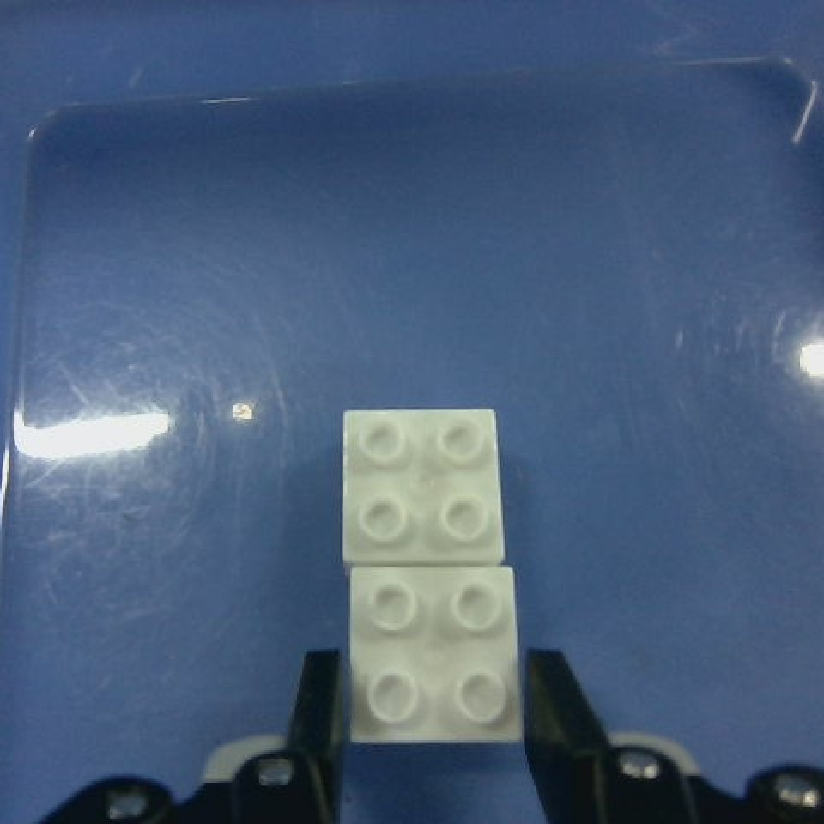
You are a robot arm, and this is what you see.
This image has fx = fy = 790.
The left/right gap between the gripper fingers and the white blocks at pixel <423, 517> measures 0.002 meters left.
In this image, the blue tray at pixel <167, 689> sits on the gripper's left.
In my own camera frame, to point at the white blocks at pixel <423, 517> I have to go up.
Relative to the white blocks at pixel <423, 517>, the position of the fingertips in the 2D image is lower.
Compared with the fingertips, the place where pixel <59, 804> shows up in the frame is lower.
